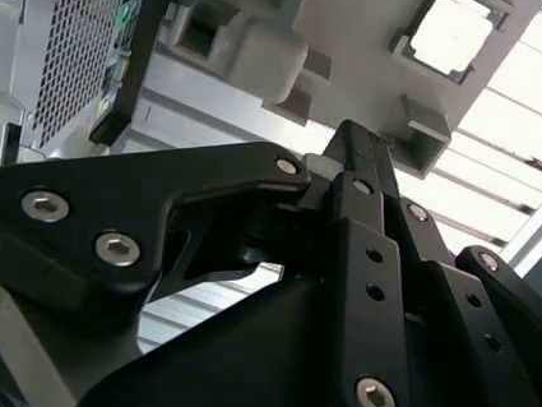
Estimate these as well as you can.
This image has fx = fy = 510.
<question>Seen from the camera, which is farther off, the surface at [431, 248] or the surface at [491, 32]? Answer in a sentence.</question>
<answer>Looking at the surface at [431, 248] and the surface at [491, 32], the one further back is the surface at [491, 32].</answer>
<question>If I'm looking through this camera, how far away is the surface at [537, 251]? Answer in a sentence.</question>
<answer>In this image, the depth of the surface at [537, 251] is roughly 16.8 inches.</answer>
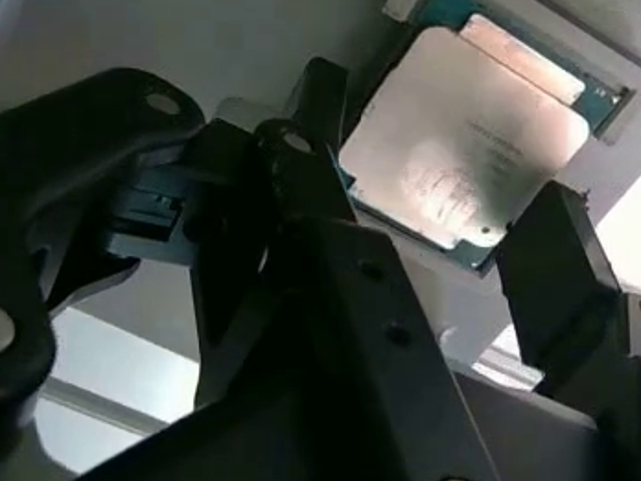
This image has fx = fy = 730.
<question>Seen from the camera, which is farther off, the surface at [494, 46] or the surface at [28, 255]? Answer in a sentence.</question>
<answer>Looking at the surface at [494, 46] and the surface at [28, 255], the one further back is the surface at [494, 46].</answer>
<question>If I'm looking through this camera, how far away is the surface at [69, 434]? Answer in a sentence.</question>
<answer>In this image, the depth of the surface at [69, 434] is roughly 9.6 inches.</answer>
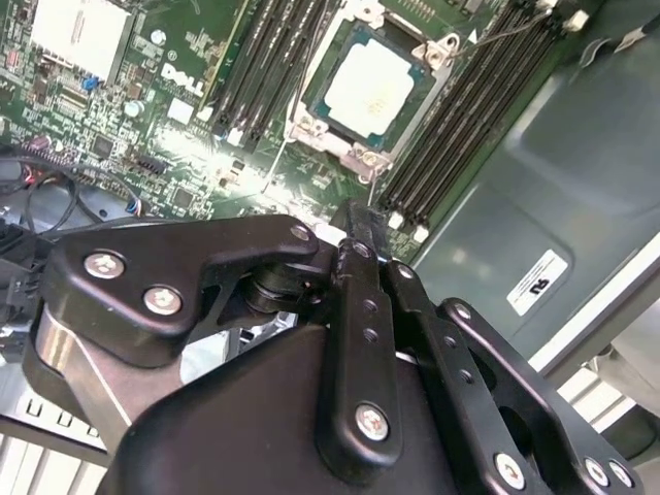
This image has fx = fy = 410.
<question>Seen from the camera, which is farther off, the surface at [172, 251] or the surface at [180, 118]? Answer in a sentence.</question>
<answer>Looking at the surface at [172, 251] and the surface at [180, 118], the one further back is the surface at [180, 118].</answer>
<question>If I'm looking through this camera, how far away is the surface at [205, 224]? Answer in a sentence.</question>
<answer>In this image, the depth of the surface at [205, 224] is roughly 3.8 inches.</answer>
